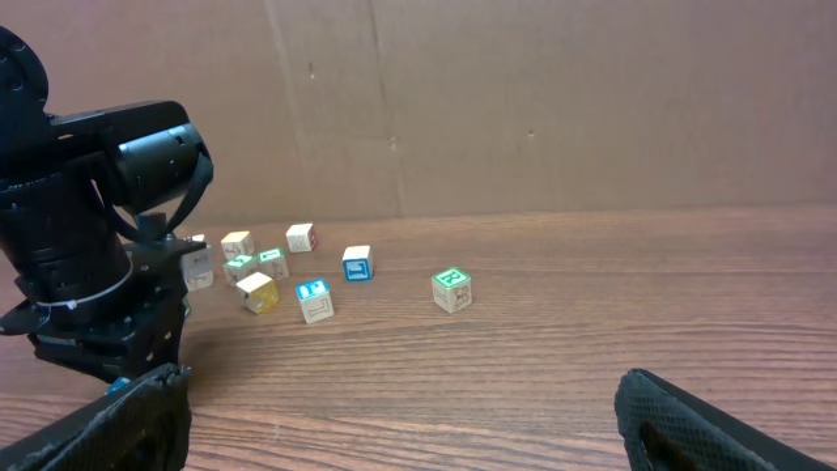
Q: If the image is turned a quarter turn counterclockwise, does the wooden cube seen at (256, 287) end up lower or higher than the green-faced cube seen at (451, 281)?
A: Lower
Q: Which direction, right or left in the image, do you nudge the green-faced cube seen at (451, 281) to move it nearer the wooden cube seen at (256, 287)?
A: Left
